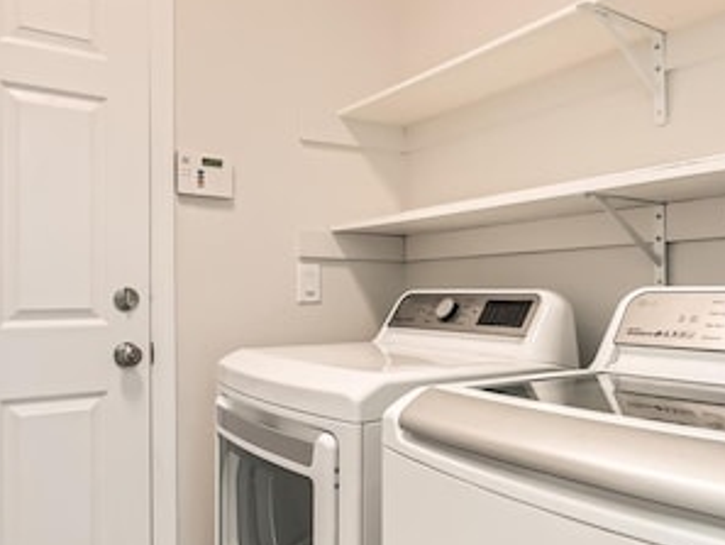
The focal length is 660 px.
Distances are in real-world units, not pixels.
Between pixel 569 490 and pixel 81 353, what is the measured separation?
1440 millimetres

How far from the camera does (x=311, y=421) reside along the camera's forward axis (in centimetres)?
121

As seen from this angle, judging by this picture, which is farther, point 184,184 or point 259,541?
point 184,184

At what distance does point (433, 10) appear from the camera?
2309mm

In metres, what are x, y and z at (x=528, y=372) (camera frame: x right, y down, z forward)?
(0.34, 0.21, 1.34)

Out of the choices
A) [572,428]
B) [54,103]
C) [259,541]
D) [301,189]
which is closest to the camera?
[572,428]

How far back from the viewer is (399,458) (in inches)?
39.3

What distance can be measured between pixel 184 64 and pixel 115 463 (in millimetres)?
1136

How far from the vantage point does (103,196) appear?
72.6 inches

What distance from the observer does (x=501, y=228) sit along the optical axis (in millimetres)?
1959

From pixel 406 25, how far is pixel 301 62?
468 mm

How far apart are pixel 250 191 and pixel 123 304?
51 centimetres

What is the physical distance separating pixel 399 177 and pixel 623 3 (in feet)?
3.60

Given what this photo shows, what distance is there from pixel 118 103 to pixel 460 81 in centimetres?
95

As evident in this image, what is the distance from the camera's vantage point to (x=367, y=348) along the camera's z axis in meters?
1.82

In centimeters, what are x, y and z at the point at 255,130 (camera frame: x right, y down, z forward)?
(-32, -43, 210)

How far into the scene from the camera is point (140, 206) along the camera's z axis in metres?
1.89

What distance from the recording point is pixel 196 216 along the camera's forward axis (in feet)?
6.51

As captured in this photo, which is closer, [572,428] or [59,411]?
[572,428]

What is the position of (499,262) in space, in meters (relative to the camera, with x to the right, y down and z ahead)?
(0.42, -0.02, 1.99)

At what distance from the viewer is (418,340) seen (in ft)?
6.02

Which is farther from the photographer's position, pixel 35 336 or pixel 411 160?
pixel 411 160

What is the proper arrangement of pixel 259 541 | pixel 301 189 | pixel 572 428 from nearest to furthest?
pixel 572 428, pixel 259 541, pixel 301 189
